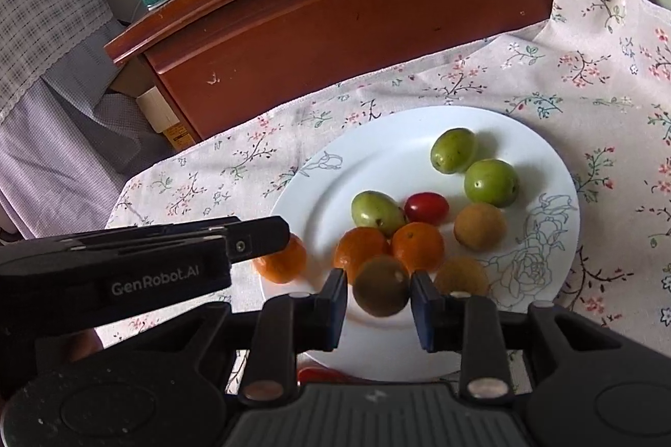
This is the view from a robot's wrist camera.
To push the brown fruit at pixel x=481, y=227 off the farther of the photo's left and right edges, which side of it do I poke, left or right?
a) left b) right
b) right
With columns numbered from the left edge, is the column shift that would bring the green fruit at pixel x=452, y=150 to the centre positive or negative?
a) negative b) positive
a) negative
